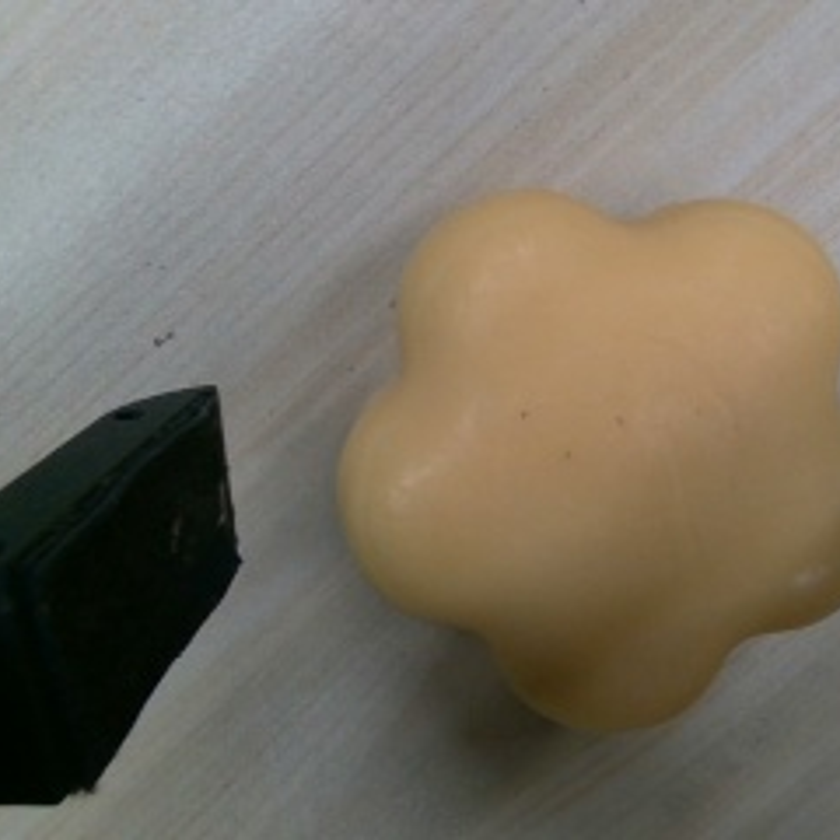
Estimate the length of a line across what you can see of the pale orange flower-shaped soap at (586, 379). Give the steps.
Actual size ≈ 6.0 cm
Edges: (544, 192), (663, 718)
Size in pixels = √((663 - 544)² + (718 - 192)²) = 539 px
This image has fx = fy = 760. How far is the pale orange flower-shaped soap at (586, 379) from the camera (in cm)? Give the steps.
Depth = focal length × actual size / size in pixels = 760 × 6.0 / 539 = 8.5 cm
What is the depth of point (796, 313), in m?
0.081
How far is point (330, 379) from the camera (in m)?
0.112
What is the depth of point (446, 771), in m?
0.121
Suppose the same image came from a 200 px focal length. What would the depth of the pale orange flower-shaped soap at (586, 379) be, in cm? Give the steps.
Depth = focal length × actual size / size in pixels = 200 × 6.0 / 539 = 2.2 cm
